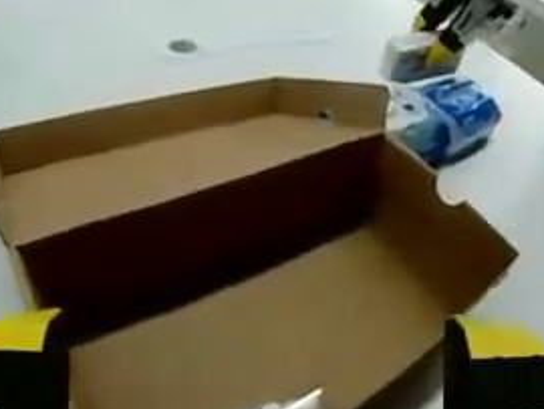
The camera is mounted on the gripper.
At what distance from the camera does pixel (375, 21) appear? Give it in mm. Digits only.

779

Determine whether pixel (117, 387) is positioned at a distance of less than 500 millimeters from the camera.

Yes

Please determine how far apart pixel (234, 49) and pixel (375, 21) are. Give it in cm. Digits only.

36

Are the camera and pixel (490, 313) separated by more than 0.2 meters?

Yes

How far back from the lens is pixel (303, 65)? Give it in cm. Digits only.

58

